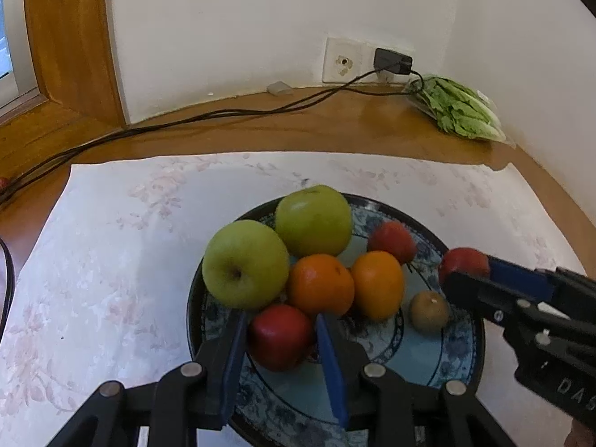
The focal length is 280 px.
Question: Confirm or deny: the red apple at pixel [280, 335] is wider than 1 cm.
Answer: Yes

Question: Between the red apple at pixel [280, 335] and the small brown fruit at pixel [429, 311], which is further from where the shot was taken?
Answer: The small brown fruit

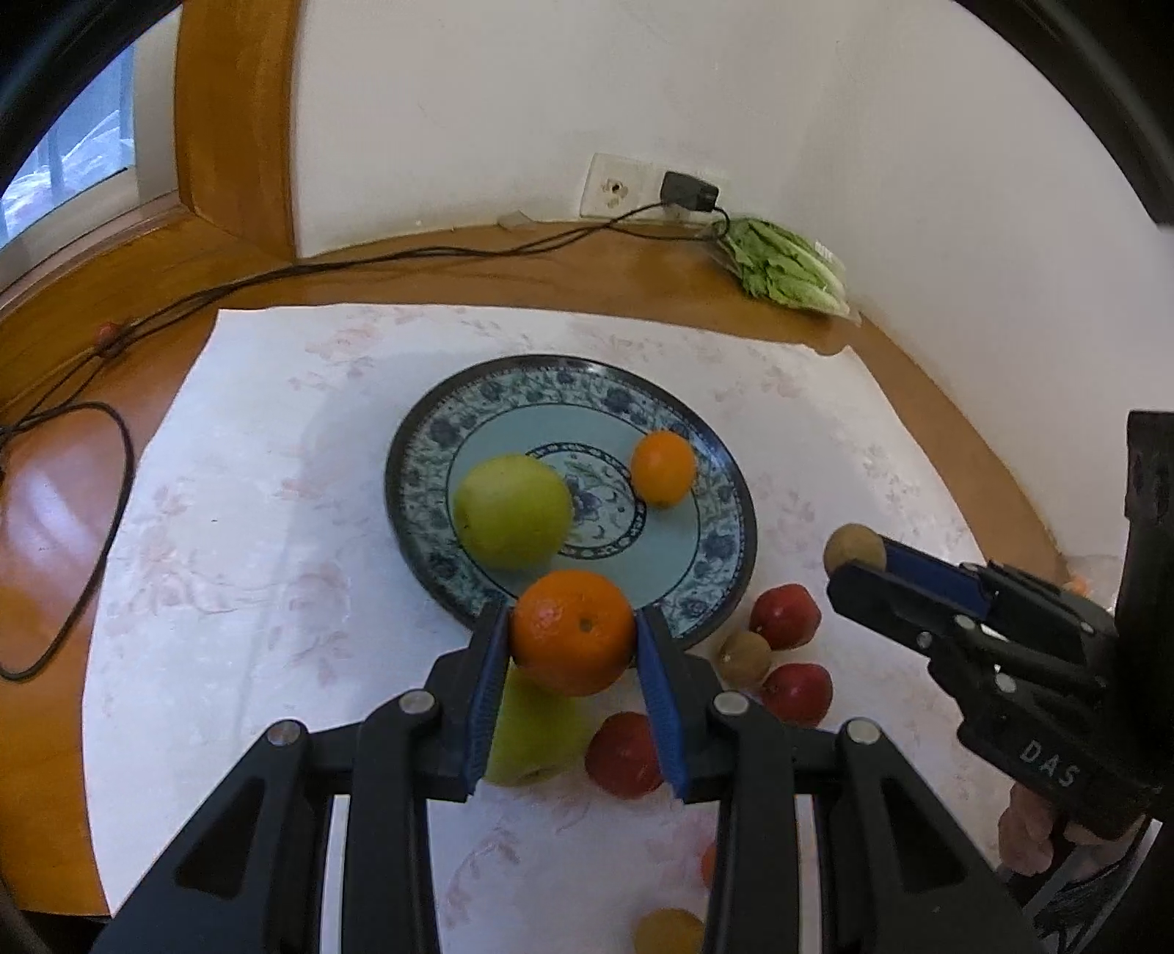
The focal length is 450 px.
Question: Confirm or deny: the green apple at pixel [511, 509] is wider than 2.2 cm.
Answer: Yes

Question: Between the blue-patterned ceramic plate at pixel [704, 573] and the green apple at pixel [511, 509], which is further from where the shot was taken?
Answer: The blue-patterned ceramic plate

